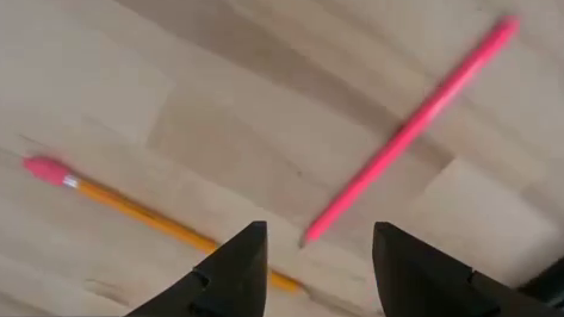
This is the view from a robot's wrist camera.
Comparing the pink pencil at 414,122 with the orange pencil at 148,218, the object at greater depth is the orange pencil.
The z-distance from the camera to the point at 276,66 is 19.4 centimeters.
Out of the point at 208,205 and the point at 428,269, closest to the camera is the point at 428,269.
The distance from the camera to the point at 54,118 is 21.2 centimeters.
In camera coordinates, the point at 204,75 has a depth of 19.8 centimeters.
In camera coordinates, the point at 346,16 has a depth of 18.2 centimeters.
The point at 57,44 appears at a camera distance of 19.3 centimeters.
